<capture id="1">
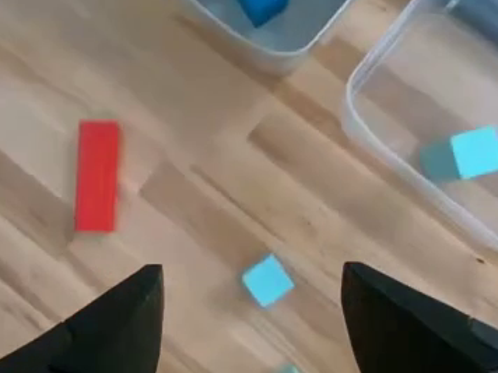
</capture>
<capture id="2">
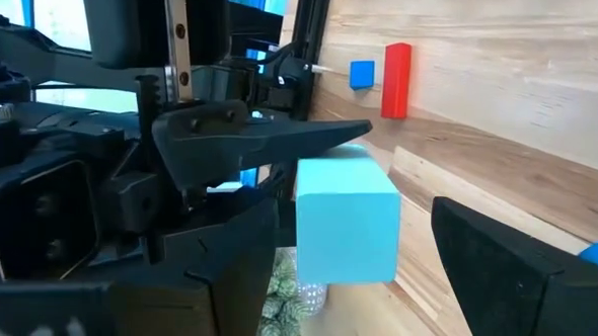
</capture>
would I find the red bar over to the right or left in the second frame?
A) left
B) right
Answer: B
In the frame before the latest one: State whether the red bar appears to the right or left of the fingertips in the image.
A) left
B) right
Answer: A
